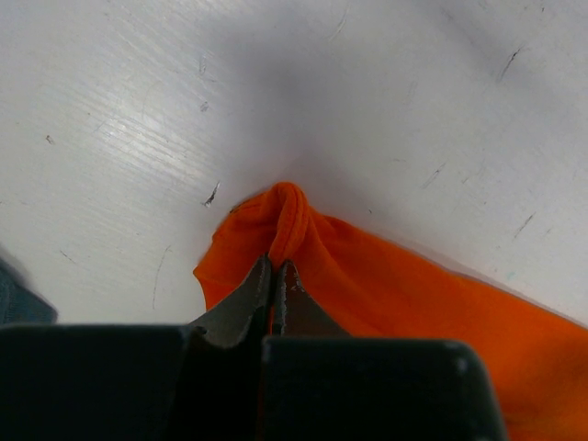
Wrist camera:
Say how far the spot at (506, 119) is from the spot at (530, 167). Measure in cm. Just the number. -> 3.1
What depth would a depth sensor at the camera report for the spot at (530, 167) in cm? Just the number. -> 17.8
Need depth of the spot at (129, 294) from the camera. Measure in cm. Just the number. -> 18.6
What's the distance to the spot at (369, 304) from the camera position in cm? Just the number. -> 19.3
the depth at the spot at (506, 119) in cm? Just the number. -> 16.6
So how far away from us is the spot at (229, 308) in this picture in cm? Just the number. -> 9.1
How far does the camera sit from the spot at (103, 44) in cm? Just the number. -> 13.5
Could you tell me how far apart the spot at (369, 304) and the spot at (285, 201) really are in cm? Just the number. -> 7.7
